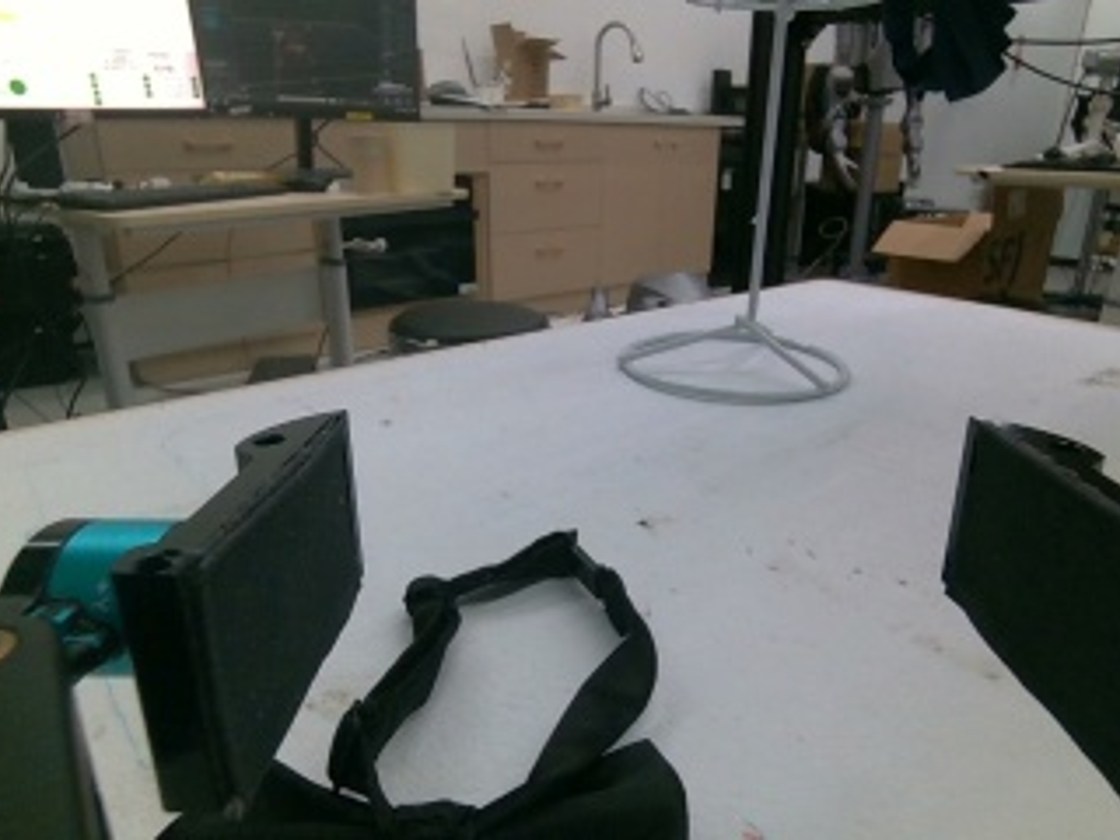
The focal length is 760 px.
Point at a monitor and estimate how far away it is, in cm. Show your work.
Pixel: (302, 57)
Opposite edges: (201, 59), (418, 59)
Size in pixels = 418 - 201 = 217 px
Actual size ≈ 49.5 cm
Distance = focal length · actual size / size in pixels = 760 · 49.5 / 217 = 173.4 cm
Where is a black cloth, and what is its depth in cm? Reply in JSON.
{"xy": [960, 64], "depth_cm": 43.1}
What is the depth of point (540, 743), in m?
0.180
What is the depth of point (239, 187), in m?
1.489
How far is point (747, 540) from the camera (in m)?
0.271
